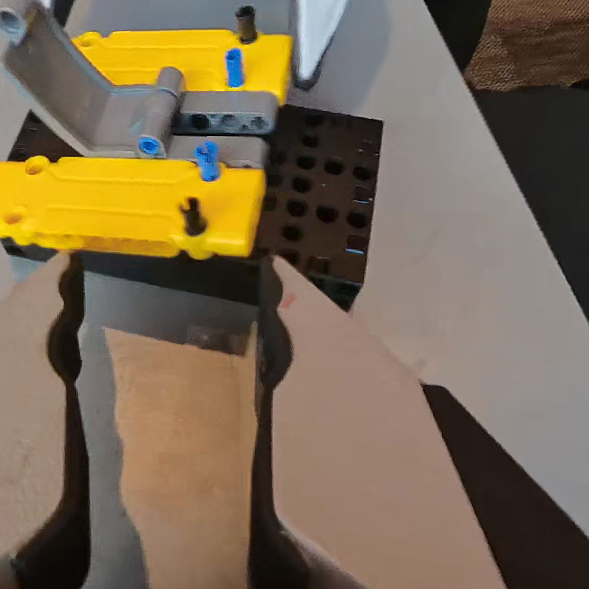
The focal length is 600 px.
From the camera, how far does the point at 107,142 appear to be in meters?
0.149

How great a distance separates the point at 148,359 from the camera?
0.548 feet

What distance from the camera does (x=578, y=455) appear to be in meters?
0.175

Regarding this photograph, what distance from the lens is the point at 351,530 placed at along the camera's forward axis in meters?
0.073

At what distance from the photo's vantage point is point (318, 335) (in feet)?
0.349

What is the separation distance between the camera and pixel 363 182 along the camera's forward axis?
0.174m

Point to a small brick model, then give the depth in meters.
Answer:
[116, 213], 0.139 meters
